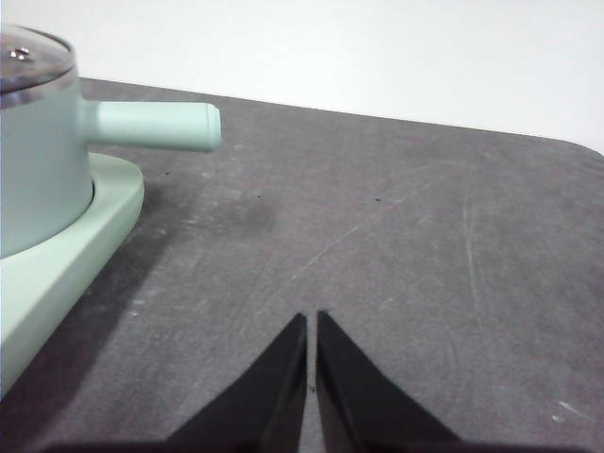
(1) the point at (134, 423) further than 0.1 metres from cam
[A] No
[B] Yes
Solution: B
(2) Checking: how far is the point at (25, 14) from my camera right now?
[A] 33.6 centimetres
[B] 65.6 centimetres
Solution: B
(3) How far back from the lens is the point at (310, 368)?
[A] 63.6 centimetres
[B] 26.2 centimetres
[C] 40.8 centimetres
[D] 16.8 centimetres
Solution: B
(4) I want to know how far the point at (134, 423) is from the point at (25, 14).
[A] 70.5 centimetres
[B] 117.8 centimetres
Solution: A
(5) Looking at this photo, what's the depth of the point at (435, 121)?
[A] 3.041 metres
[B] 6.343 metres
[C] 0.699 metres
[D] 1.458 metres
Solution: C
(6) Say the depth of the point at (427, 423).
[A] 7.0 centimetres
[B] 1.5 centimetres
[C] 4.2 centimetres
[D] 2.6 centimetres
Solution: A
